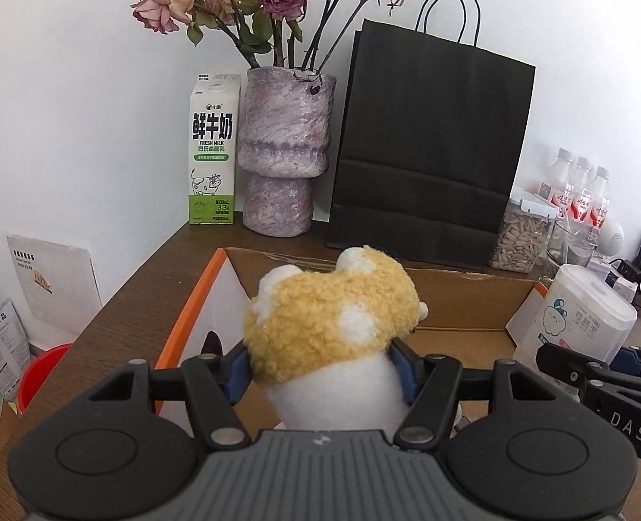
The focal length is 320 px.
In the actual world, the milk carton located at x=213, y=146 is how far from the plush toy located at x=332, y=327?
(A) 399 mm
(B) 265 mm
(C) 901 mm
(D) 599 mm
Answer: A
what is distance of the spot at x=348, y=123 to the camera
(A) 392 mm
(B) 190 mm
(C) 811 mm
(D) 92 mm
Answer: A
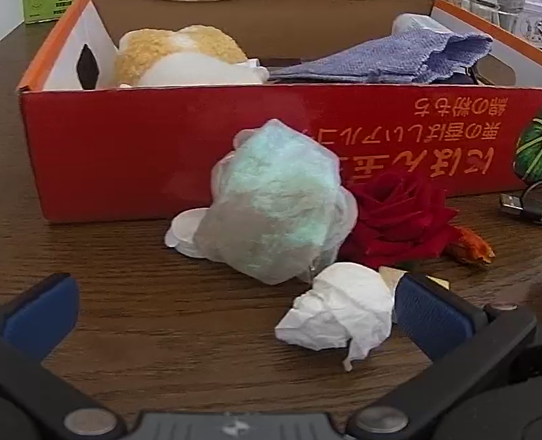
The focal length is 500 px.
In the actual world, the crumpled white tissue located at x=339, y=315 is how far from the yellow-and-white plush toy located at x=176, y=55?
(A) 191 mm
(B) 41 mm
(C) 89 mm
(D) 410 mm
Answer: A
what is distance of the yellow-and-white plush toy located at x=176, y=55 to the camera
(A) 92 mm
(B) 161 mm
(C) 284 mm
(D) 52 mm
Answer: C
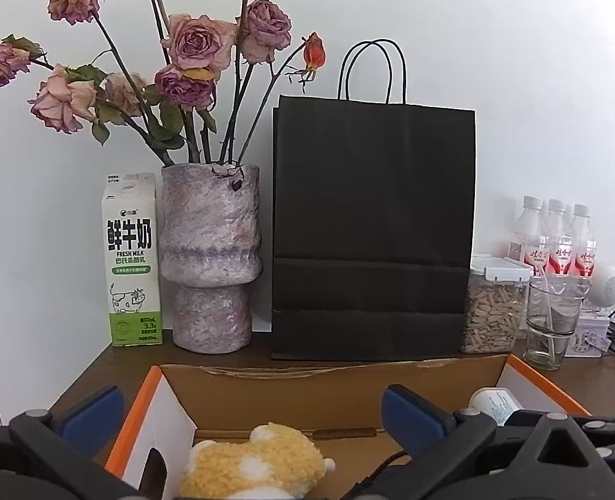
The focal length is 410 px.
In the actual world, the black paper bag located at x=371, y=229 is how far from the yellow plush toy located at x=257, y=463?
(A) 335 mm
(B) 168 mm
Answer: A
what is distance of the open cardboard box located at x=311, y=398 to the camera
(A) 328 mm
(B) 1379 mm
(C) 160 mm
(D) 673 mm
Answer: A
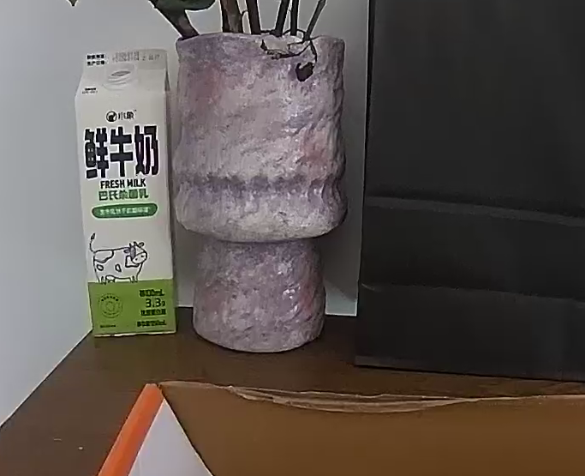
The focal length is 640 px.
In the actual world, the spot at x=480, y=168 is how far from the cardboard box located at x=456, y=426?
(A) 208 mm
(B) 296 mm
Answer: A
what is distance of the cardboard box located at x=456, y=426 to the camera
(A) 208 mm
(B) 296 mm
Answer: B
